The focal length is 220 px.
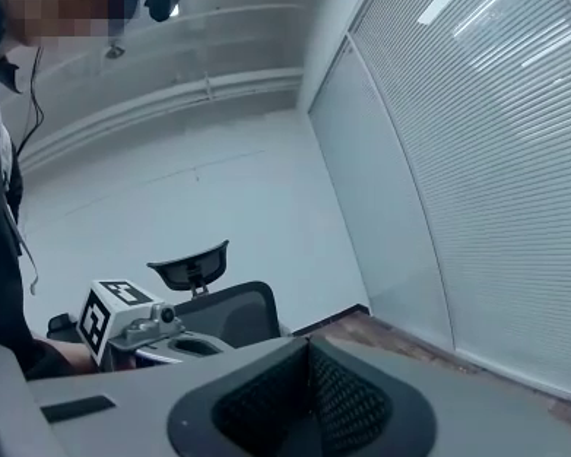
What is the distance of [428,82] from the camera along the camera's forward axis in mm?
875

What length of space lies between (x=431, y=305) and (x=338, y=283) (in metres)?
1.23

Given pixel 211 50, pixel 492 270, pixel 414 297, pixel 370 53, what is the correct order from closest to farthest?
pixel 492 270 < pixel 370 53 < pixel 414 297 < pixel 211 50

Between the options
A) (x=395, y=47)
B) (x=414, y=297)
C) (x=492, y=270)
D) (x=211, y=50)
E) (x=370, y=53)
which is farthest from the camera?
(x=211, y=50)

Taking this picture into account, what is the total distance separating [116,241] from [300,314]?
229.7 cm

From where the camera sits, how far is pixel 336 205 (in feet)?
8.28

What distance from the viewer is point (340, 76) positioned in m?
1.61

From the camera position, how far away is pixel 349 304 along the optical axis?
2455mm

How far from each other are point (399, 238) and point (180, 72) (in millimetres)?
2916

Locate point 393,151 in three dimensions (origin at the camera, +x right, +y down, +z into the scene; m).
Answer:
(0.712, -0.525, 1.316)

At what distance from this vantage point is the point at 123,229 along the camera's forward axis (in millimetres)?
2299

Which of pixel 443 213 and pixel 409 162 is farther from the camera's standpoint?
pixel 409 162

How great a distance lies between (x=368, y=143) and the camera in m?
1.56

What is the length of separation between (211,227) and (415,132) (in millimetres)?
2123

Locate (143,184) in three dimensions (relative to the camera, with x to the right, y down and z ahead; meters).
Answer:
(-1.664, -0.509, 2.371)

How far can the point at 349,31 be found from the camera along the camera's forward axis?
1268 mm

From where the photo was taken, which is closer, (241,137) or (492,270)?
(492,270)

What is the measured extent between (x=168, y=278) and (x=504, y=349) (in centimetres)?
173.1

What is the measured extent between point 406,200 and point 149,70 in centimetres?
294.8

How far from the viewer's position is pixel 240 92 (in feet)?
7.51

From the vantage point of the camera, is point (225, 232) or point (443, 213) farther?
point (225, 232)

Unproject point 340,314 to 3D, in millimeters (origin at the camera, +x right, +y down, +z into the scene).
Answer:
(641, 1024, 2435)

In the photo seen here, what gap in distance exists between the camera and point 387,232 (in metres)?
1.64
